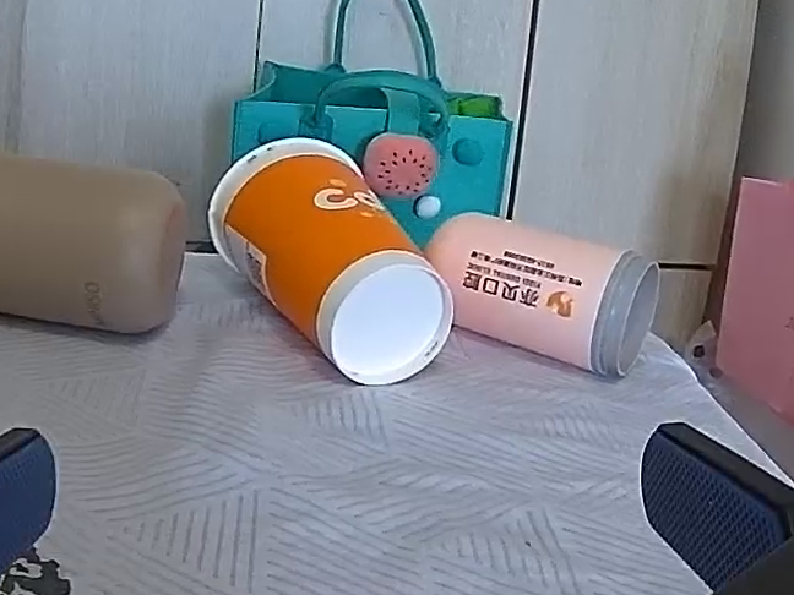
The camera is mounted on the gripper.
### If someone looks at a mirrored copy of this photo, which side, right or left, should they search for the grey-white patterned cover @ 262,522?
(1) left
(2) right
(2)

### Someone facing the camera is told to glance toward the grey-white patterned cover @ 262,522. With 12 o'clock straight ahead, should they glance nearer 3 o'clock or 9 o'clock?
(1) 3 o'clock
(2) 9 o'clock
(1)

